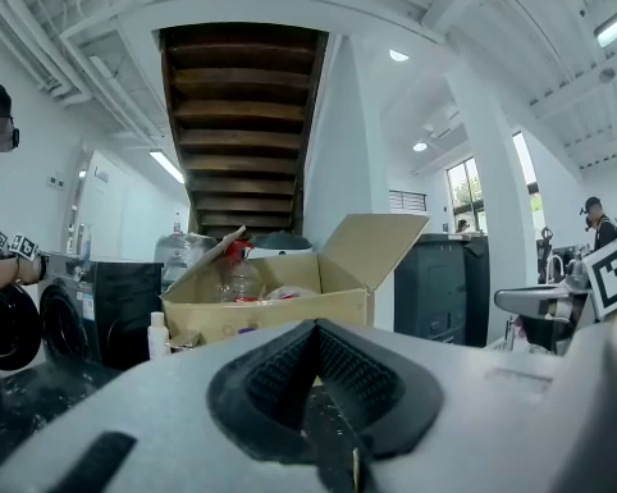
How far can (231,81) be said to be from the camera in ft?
3.702

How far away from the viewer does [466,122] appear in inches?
37.83

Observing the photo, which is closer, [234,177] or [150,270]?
[150,270]

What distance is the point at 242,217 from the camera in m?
2.353

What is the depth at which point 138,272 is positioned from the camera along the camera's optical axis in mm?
849

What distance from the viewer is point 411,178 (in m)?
5.554

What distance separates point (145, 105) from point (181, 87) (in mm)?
861

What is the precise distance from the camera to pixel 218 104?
1.311 meters

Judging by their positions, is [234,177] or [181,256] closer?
[181,256]

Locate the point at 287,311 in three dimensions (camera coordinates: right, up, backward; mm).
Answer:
(-49, -153, -440)

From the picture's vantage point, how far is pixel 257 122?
58.14 inches

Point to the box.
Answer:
(280, 288)

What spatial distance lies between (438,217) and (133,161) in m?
7.742

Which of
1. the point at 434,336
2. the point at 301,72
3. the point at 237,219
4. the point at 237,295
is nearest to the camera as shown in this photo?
the point at 237,295

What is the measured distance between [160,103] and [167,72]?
1.849 feet

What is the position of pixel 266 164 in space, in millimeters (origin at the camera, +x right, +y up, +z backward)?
(-427, 832, -1835)

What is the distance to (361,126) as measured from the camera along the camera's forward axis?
839 mm

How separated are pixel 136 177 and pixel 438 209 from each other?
7.730 m
